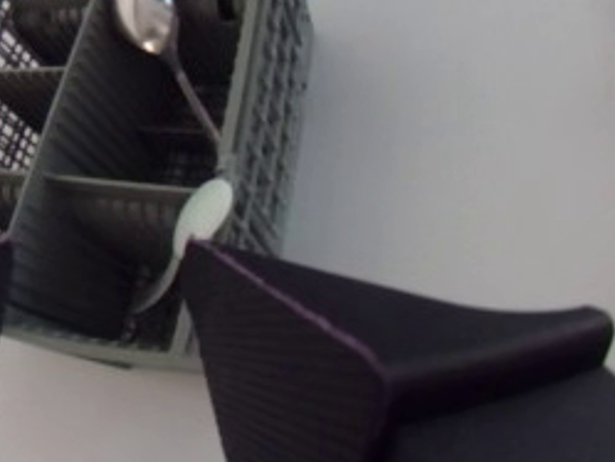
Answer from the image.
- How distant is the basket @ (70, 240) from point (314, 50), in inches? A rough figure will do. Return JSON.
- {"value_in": 7}
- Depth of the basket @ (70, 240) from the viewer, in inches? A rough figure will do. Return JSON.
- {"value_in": 9}
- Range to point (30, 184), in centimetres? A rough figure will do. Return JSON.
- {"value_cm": 19}
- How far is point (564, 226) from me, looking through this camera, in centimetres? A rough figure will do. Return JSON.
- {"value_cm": 27}
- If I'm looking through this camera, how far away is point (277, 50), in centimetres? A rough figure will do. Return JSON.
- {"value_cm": 23}
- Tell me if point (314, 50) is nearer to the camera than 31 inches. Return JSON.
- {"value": true}
